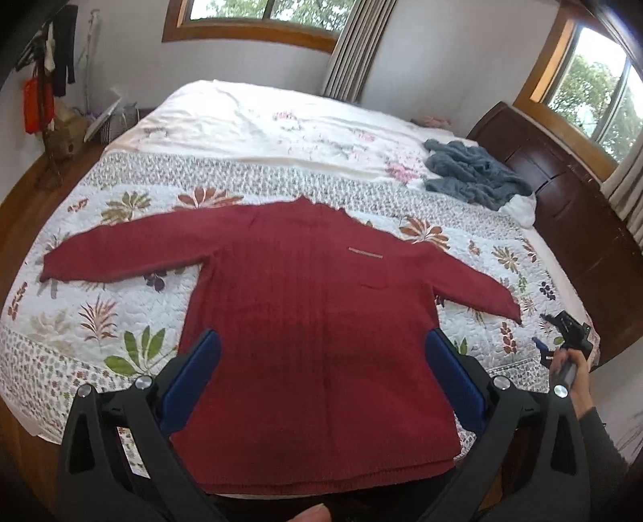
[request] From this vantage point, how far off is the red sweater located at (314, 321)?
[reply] Looks like 407 millimeters.
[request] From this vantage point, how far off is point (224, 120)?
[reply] Looks like 836 millimeters.
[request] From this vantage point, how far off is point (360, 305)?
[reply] Looks like 456 millimeters.
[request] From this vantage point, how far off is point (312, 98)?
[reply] Looks like 1224 millimeters.
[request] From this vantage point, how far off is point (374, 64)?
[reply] Looks like 1388 millimeters.
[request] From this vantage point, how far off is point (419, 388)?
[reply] Looks like 374 millimeters.
